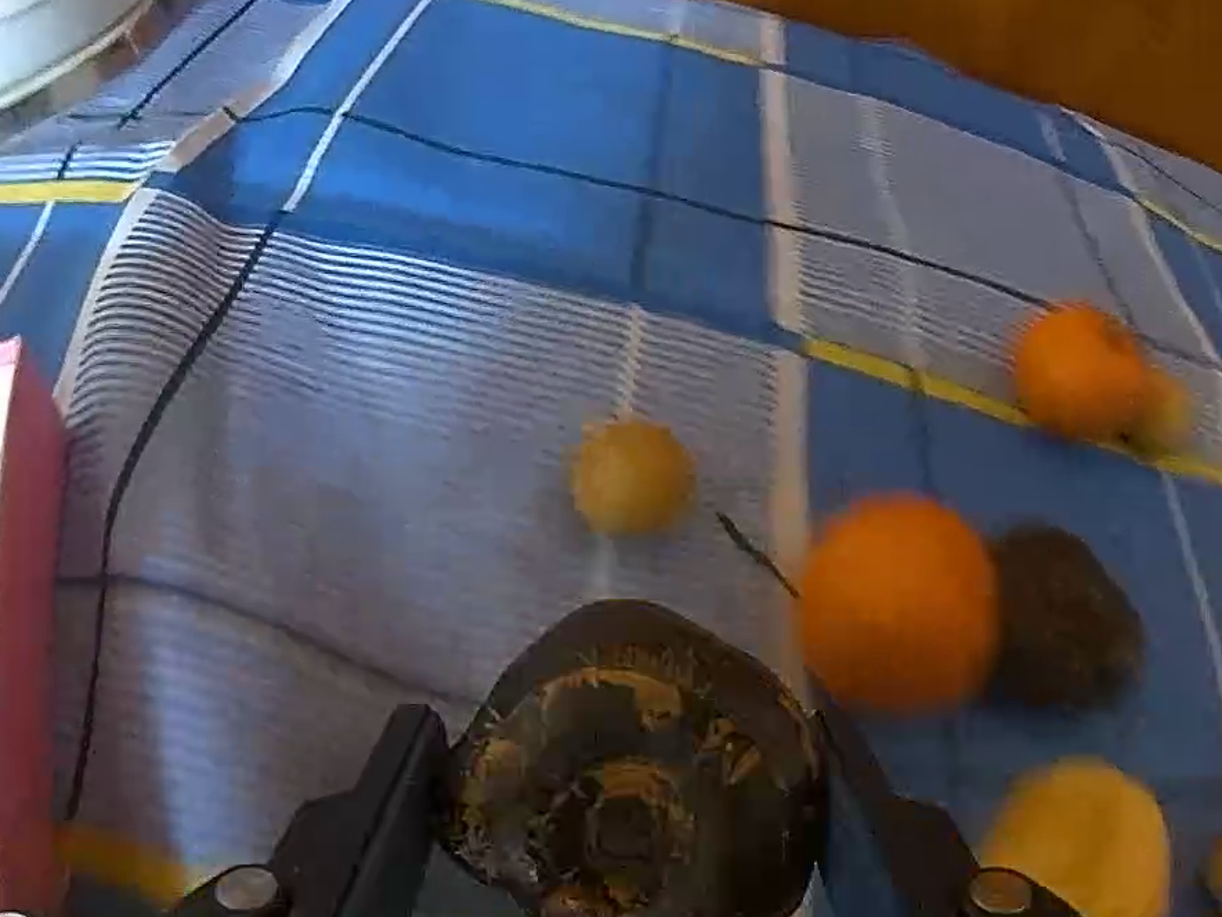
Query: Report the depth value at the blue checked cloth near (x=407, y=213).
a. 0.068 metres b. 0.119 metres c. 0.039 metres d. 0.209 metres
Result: d
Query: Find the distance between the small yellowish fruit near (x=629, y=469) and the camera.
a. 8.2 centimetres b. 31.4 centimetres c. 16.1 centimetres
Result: c
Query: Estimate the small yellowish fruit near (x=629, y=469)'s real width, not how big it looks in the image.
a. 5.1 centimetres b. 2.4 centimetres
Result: b
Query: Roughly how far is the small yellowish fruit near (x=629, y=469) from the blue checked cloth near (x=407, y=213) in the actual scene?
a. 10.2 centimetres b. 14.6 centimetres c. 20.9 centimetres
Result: a
